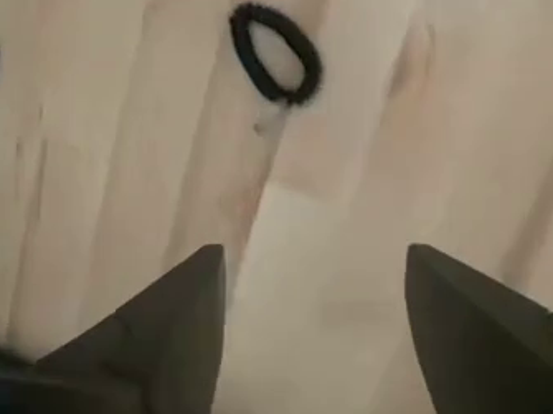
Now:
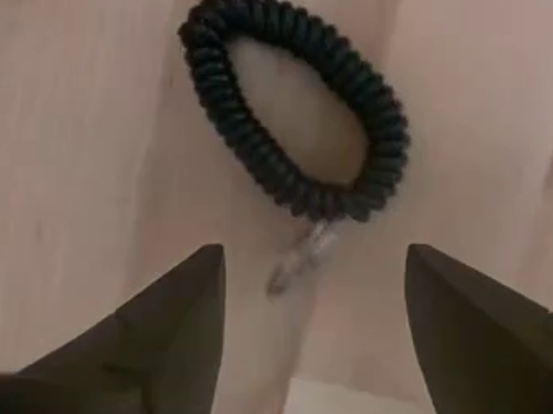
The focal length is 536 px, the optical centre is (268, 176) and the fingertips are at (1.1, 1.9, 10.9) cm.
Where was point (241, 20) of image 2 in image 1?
[255, 16]
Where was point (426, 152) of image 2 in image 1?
[332, 79]
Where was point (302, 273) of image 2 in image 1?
[272, 126]
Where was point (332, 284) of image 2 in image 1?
[288, 136]
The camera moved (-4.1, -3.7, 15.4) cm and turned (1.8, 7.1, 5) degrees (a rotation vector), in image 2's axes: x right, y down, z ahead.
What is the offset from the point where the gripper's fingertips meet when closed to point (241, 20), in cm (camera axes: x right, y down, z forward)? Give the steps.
Same point in image 1: (255, 16)
Lens distortion: small
Corrected for the turn = (255, 16) rotated by (-1.8, -7.1, -5) degrees = (175, 37)
Parallax in x = 175 − 241 = -66 px
Pixels from centre = 175 − 268 = -93 px
Depth = (focal length × move right − pixels from centre × move ahead) / parallax = (536 × (-4.1) − (-93) × 15.4) / (-66) = (-2197.6 − (-1432.2)) / (-66) = -765.4 / (-66) = 11.6 cm
Right of the camera = (x − centre x) × depth / focal length = (241 − 268) × 11.6 / 536 = -0.6 cm
Down from the camera = (y − centre y) × depth / focal length = (20 − 176) × 11.6 / 536 = -3.4 cm
Offset = (right, down, depth) − fingertips = (-0.6, -3.4, 11.6) − (1.1, 1.9, 10.9) = (-1.7, -5.3, 0.7) cm
Between the fingers? no
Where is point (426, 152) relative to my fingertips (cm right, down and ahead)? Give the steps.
Same point in image 1: (332, 79)
Lens distortion: small
Corrected for the turn = (332, 79) rotated by (-1.8, -7.1, -5) degrees = (257, 95)
Parallax in x = 257 − 426 = -169 px
Pixels from centre = 257 − 268 = -11 px
Depth = (focal length × move right − pixels from centre × move ahead) / parallax = (536 × (-4.1) − (-11) × 15.4) / (-169) = (-2197.6 − (-169.4)) / (-169) = -2028.2 / (-169) = 12.0 cm
Right of the camera = (x − centre x) × depth / focal length = (426 − 268) × 12.0 / 536 = 3.5 cm
Down from the camera = (y − centre y) × depth / focal length = (152 − 176) × 12.0 / 536 = -0.5 cm
Offset = (right, down, depth) − fingertips = (3.5, -0.5, 12.0) − (1.1, 1.9, 10.9) = (2.4, -2.4, 1.1) cm
Between the fingers? no
